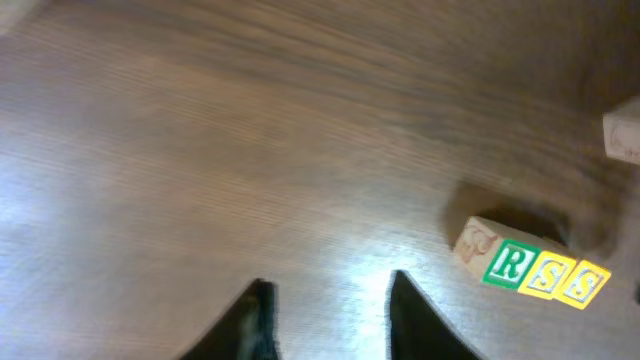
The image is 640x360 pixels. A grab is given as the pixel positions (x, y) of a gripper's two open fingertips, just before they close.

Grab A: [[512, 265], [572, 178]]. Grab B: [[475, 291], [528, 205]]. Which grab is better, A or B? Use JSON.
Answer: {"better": "B", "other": "finger_hits_object"}

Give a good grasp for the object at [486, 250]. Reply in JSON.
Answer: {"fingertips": [[498, 288], [536, 219]]}

